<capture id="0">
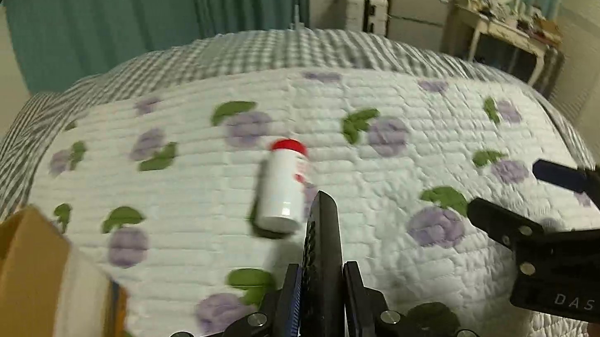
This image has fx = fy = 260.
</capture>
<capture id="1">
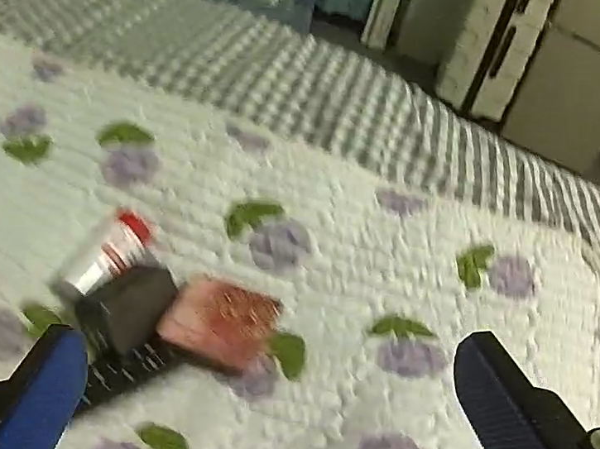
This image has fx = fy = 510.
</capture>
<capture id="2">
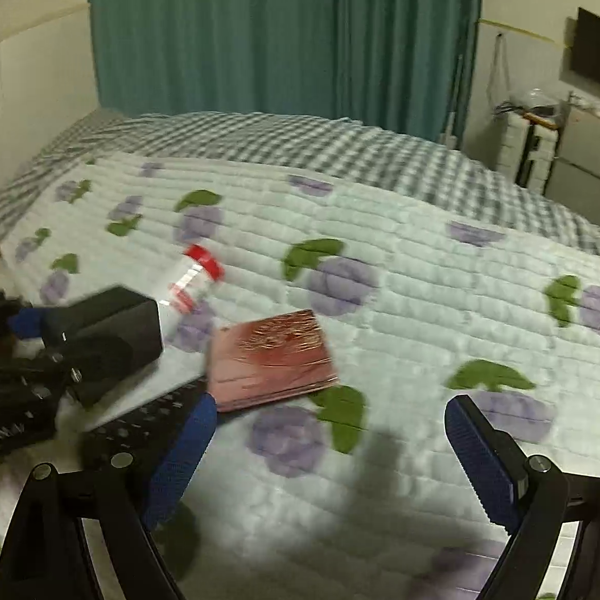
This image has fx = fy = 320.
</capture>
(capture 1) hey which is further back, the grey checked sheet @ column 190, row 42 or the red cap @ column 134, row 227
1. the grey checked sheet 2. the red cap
1
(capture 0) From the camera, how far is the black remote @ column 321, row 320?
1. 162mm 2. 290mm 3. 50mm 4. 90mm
4
